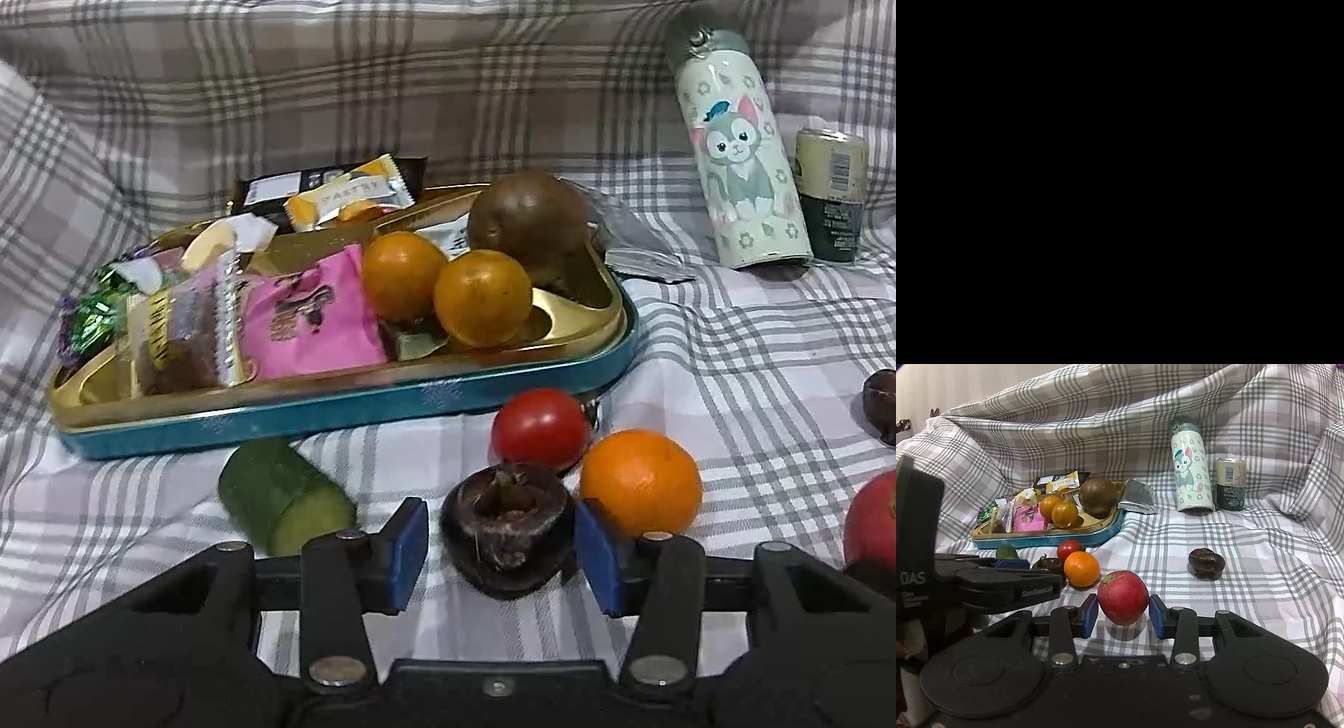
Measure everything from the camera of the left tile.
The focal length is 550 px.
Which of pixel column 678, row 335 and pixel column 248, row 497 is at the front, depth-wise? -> pixel column 248, row 497
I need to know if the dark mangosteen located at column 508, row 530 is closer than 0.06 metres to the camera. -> no
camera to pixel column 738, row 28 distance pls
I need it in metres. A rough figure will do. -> 0.30 metres
